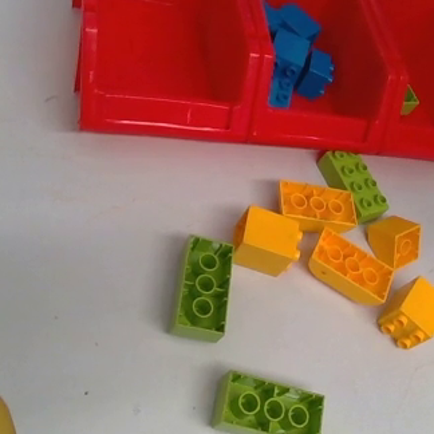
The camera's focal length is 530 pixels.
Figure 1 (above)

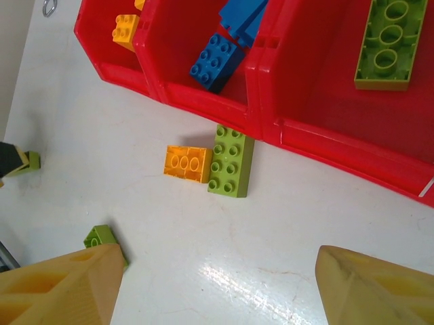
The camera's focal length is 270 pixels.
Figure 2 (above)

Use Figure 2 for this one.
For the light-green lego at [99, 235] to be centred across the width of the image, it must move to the right.
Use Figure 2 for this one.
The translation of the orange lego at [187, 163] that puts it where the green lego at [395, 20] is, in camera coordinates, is 14 cm right, 9 cm up and 8 cm back.
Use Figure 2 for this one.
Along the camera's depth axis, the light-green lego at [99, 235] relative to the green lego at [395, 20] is farther.
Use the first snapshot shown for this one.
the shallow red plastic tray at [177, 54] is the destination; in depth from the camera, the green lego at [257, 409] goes farther
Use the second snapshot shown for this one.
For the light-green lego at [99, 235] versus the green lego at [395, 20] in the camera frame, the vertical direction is down.
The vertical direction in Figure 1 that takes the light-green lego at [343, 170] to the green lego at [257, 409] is down.
